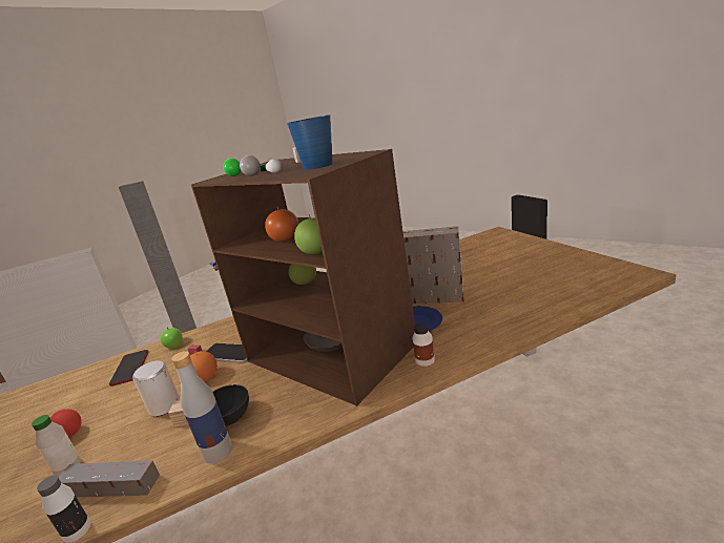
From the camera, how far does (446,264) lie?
3.864 feet

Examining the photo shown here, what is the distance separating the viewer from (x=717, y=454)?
1.547 m

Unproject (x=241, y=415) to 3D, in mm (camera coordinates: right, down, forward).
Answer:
(-258, 308, 868)

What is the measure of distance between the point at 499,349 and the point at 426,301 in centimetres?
30.3

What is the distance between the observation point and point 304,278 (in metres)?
1.064

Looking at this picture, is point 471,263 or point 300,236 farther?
point 471,263

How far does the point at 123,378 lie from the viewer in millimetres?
1103

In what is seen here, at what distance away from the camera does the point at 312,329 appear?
2.862 feet

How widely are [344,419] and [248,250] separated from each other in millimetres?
424

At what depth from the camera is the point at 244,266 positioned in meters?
1.049

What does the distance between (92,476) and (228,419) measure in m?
0.258

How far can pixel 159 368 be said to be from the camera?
930 millimetres

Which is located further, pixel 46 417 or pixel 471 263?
pixel 471 263

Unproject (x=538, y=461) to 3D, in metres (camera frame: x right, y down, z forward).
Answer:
(0.679, 0.732, 1.621)

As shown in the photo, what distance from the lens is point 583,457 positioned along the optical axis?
161.1cm

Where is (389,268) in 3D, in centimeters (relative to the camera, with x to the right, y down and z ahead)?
(6.0, -0.7, 91.4)

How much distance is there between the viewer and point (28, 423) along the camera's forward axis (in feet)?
3.259

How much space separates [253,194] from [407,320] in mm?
504

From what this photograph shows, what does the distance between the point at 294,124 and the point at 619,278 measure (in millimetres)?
1001

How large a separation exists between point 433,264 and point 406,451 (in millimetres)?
969

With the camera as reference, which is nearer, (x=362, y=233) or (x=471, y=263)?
(x=362, y=233)
